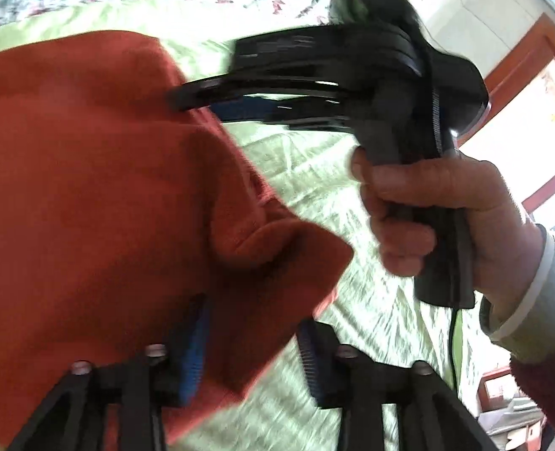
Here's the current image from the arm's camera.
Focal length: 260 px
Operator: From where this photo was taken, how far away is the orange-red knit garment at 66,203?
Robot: roughly 9.9 centimetres
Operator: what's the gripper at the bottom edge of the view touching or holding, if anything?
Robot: its fingers are at the edge of the rusty red fabric, though it's hard to tell if they're gripping it.
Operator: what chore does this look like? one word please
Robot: folding
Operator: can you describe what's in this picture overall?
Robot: a rusty red piece of clothing or fabric is spread on a wrinkled pale green sheet. a hand on the right holds a black gripper device over it, and another pair of black gripper fingers shows at the bottom edge. there's white tile and some brown trim in the background.
